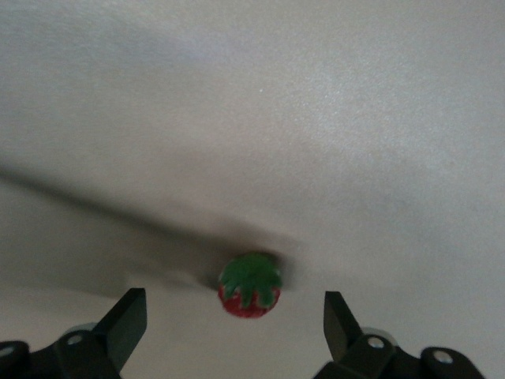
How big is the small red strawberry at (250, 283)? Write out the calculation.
True span ≈ 3.1 cm
Edges: (250, 253), (250, 317)
Span in pixels = 317 − 253 = 64 px
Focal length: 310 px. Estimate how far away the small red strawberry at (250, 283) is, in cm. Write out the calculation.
Depth = focal length × true span / span in pixels = 310 × 3.1 / 64 = 15.0 cm
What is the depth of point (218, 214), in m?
0.153
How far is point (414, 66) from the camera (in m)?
0.141
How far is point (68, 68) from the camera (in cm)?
12.4
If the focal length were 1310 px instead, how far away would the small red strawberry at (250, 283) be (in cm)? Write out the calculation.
Depth = focal length × true span / span in pixels = 1310 × 3.1 / 64 = 63.5 cm
